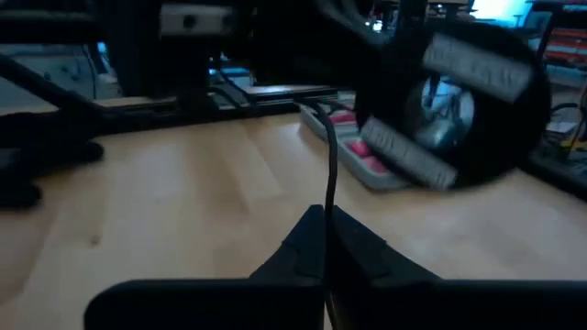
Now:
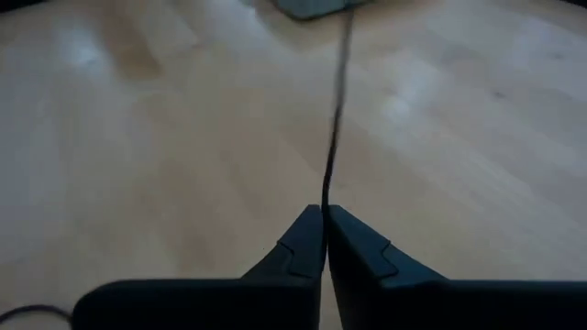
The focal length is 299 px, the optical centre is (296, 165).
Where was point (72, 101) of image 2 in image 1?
[172, 230]
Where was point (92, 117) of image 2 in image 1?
[187, 252]
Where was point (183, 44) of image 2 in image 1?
[270, 193]
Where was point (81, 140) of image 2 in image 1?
[176, 275]
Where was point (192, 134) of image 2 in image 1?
hidden
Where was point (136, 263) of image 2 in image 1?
out of view
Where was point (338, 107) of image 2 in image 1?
hidden
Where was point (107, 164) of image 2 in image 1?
hidden
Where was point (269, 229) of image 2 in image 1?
out of view
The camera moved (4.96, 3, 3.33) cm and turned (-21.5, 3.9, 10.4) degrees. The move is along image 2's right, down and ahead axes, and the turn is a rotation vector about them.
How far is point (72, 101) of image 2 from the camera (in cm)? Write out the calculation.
Same point in image 1: (172, 230)
Lens distortion: small
Corrected for the turn = (172, 230) rotated by (21.5, -3.9, -10.4) degrees = (154, 141)
Parallax in x = 154 - 72 = 82 px
Pixels from centre = 154 - 296 = -142 px
Depth = (focal length * move right - pixels from centre * move ahead) / parallax = (299 * 4.96 - (-142) * 3.33) / 82 = (1483.04 - (-472.86)) / 82 = 1955.9 / 82 = 23.9 cm
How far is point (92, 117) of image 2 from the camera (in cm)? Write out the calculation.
Same point in image 1: (187, 252)
Lens distortion: small
Corrected for the turn = (187, 252) rotated by (21.5, -3.9, -10.4) degrees = (176, 158)
Parallax in x = 176 - 92 = 84 px
Pixels from centre = 176 - 296 = -120 px
Depth = (focal length * move right - pixels from centre * move ahead) / parallax = (299 * 4.96 - (-120) * 3.33) / 84 = (1483.04 - (-399.6)) / 84 = 1882.64 / 84 = 22.4 cm
